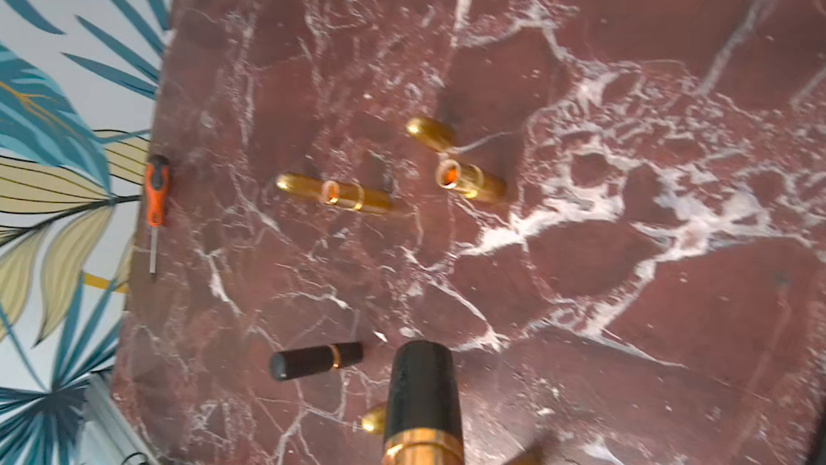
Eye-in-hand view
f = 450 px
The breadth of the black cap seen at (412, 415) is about two centimetres.
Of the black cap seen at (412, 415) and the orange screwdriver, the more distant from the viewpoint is the orange screwdriver.
